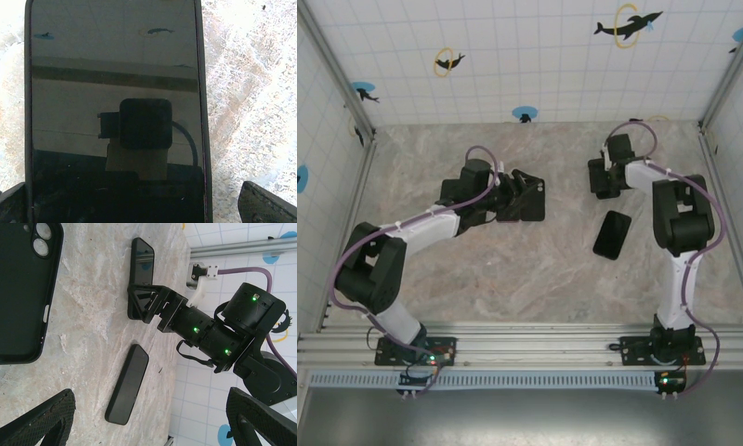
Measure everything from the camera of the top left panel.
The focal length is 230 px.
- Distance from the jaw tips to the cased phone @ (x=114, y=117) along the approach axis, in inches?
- About 0.5 in, forward only.
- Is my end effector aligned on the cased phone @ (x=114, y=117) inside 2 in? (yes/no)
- Yes.
